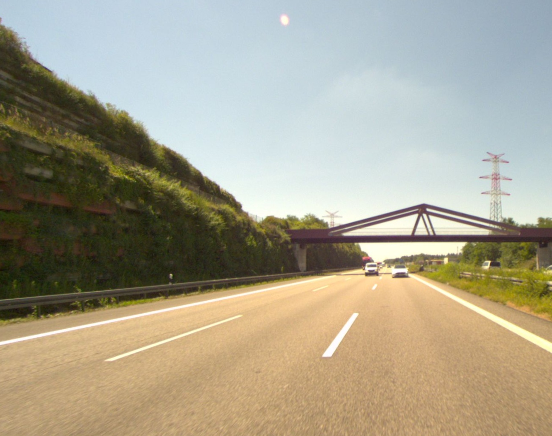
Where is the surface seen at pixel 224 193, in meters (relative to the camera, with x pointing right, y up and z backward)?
(-5.95, 2.98, -56.31)

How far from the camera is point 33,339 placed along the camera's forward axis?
1163cm

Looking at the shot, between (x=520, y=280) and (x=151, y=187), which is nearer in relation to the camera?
(x=520, y=280)

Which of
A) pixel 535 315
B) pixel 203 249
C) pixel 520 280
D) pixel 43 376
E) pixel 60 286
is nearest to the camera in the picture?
pixel 43 376

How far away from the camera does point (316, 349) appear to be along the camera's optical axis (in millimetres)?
7558

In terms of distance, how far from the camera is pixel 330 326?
33.5 feet

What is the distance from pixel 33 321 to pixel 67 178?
9172mm

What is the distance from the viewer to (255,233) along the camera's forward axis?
159 feet

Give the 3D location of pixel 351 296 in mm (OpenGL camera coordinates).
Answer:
(3867, -3964, -19047)

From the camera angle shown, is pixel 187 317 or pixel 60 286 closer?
pixel 187 317

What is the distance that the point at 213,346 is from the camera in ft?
28.7

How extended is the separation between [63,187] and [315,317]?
662 inches

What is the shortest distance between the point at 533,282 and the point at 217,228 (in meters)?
28.5

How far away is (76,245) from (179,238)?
11.4 metres

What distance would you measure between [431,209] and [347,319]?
55.2m

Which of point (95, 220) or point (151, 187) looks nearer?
point (95, 220)

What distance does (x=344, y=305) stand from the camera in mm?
15286

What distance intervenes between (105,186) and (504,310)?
22637mm

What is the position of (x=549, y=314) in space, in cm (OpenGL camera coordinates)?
(754, -258, -903)

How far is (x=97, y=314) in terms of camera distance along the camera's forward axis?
17663 millimetres

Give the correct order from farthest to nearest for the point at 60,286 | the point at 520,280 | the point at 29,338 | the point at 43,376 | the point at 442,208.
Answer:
the point at 442,208 → the point at 60,286 → the point at 520,280 → the point at 29,338 → the point at 43,376

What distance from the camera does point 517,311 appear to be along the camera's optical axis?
1059 centimetres

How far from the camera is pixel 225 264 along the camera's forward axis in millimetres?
37192
